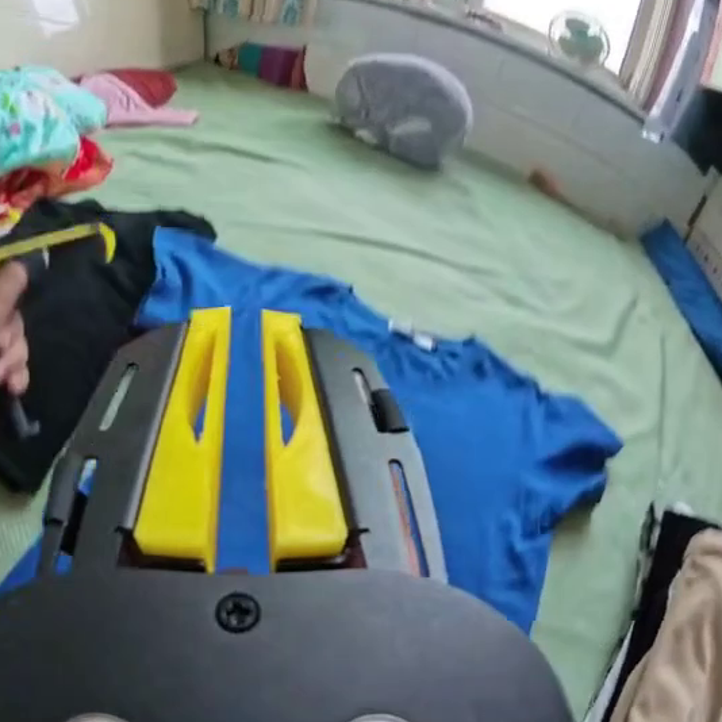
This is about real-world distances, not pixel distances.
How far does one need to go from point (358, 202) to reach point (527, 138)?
3.171 ft

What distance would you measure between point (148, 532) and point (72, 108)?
855 millimetres

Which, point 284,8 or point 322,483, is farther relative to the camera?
point 284,8

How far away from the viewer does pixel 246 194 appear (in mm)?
644

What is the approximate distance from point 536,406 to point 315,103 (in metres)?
1.27

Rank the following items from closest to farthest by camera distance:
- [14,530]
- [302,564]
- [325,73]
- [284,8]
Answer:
1. [302,564]
2. [14,530]
3. [284,8]
4. [325,73]

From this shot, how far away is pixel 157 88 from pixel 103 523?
1.26 m

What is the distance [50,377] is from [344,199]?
0.64m

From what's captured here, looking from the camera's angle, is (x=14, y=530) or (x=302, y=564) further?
(x=14, y=530)

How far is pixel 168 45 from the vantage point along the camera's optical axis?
984 millimetres

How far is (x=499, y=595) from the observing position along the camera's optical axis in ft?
1.11

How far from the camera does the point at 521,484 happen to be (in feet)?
1.39

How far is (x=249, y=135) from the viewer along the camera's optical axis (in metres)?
0.85

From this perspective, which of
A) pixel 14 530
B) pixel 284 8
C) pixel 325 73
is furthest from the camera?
pixel 325 73

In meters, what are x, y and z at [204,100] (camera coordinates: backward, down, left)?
(-0.961, -0.845, 0.457)

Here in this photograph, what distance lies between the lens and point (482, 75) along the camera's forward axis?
1139 mm

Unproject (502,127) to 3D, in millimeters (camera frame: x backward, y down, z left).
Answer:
(-1252, -842, -586)

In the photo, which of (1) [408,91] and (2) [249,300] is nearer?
(2) [249,300]

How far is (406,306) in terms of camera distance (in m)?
0.56

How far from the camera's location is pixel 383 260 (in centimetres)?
62.9

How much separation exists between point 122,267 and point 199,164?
0.44 m

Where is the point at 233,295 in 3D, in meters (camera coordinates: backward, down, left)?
(-0.450, -0.083, 0.159)

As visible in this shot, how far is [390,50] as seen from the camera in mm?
1128
